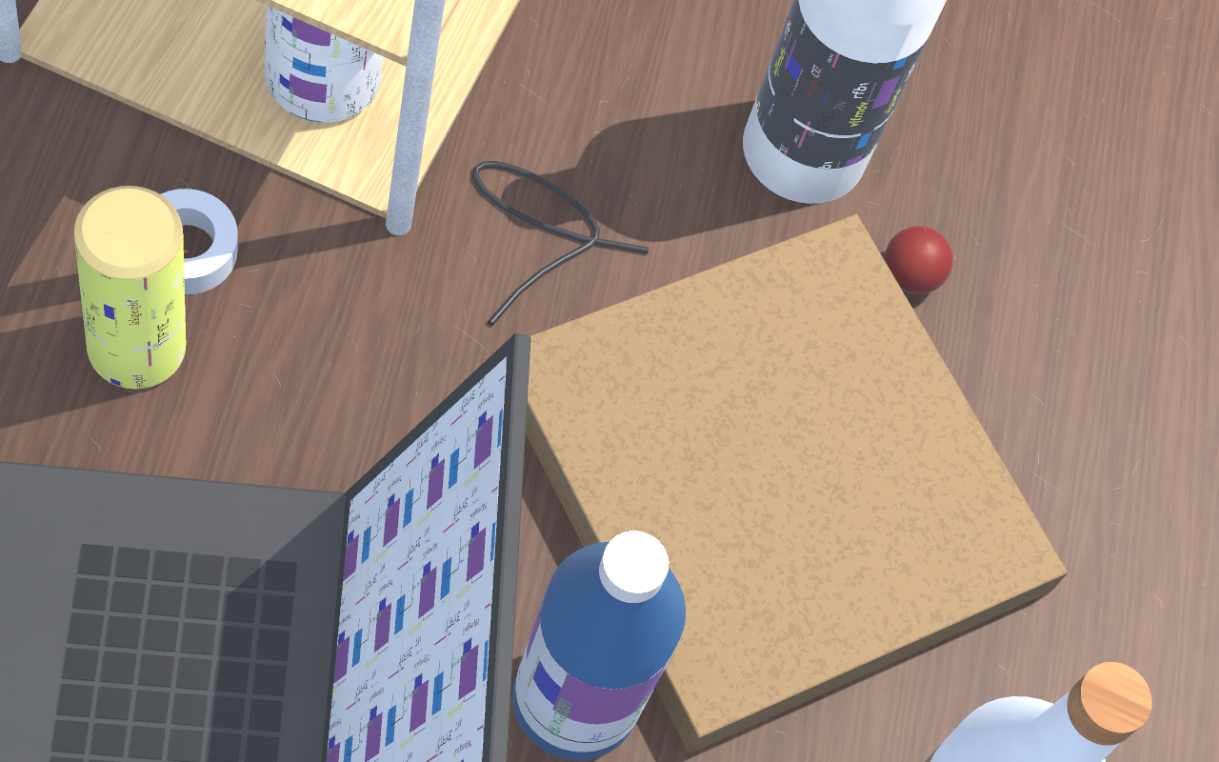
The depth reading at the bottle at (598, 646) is 1.08 m.
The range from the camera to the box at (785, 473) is 1.26 m.
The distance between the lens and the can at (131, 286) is 1.15 m.
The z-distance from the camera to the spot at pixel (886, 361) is 1.30 m.
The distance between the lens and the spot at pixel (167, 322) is 1.20 m.
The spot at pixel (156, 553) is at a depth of 1.21 m.
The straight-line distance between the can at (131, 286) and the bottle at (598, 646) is 0.30 m.
